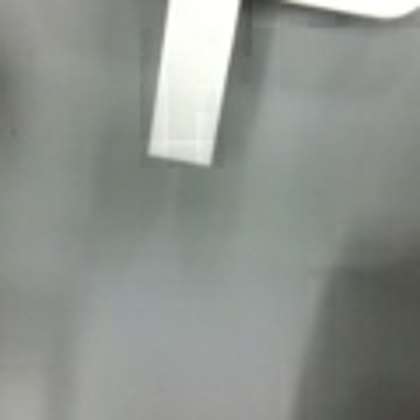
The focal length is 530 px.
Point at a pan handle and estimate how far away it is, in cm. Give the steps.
Pixel: (194, 78)
Endpoints: (157, 72), (223, 83)
Span in the image = √((223 − 157)² + (83 − 72)²) = 67 px
Real span ≈ 1.9 cm
Distance from the camera = focal length × real span ÷ span in the image = 530 × 1.9 ÷ 67 = 15.0 cm
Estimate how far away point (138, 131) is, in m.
0.23
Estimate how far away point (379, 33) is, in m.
0.22
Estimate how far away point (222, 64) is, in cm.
15.0
